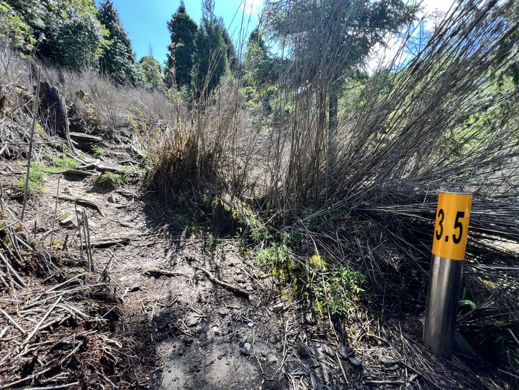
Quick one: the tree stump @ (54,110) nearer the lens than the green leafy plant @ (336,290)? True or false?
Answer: false
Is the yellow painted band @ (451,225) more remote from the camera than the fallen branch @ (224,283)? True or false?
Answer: false
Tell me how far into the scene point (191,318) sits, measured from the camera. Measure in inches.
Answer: 46.4 in
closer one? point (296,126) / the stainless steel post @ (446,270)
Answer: the stainless steel post @ (446,270)
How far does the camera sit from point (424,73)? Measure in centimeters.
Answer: 134.6 cm
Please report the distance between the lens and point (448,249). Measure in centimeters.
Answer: 96.0 cm
